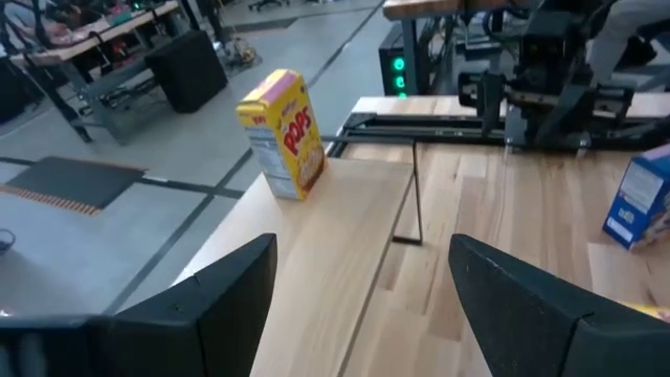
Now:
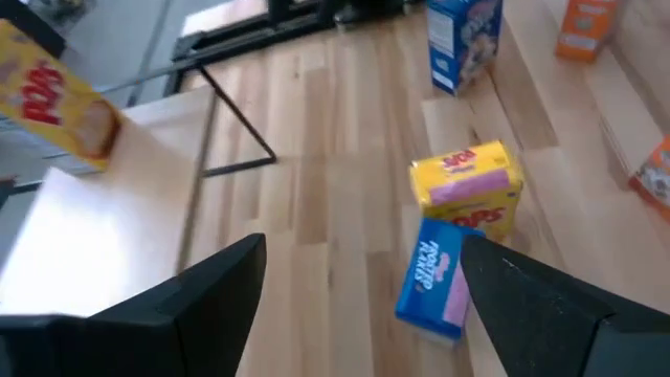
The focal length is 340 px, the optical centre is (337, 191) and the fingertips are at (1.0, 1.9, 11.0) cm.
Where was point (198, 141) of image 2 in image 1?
[395, 207]
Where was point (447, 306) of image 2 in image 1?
out of view
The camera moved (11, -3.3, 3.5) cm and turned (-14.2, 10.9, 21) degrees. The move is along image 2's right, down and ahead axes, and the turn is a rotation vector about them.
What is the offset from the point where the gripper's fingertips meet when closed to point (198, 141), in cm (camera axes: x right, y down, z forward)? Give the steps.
Match in image 1: (395, 207)
Lens distortion: small
With the camera's turn undone = (395, 207) rotated by (14.2, -10.9, -21) degrees = (318, 113)
Disparity in x = 318 - 198 = 120 px
Pixels from centre = 318 - 337 = -19 px
Depth = (focal length · move right - pixels from centre · move ahead) / disparity = (340 · 11 - (-19) · 3.5) / 120 = (3740 - (-66.5)) / 120 = 3806.5 / 120 = 31.7 cm
Right of the camera = (x - centre x) · depth / focal length = (198 - 337) · 31.7 / 340 = -13.0 cm
Down from the camera = (y - centre y) · depth / focal length = (141 - 191) · 31.7 / 340 = -4.7 cm
From the fingertips = (right, down, depth) - fingertips = (-13.0, -4.7, 31.7) - (1.0, 1.9, 11.0) = (-14.0, -6.6, 20.7) cm
Between the fingers? no
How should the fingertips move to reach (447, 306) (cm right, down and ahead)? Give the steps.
Match in image 1: out of view, so can't triangulate
Estimated depth ≈ 20.8 cm
Right of the camera = (x - centre x) · depth / focal length = (447 - 337) · 20.8 / 340 = 6.7 cm
Down from the camera = (y - centre y) · depth / focal length = (306 - 191) · 20.8 / 340 = 7.0 cm
From the fingertips = (right, down, depth) - fingertips = (6.7, 7.0, 20.8) - (1.0, 1.9, 11.0) = (5.7, 5.1, 9.8) cm
Between the fingers? no
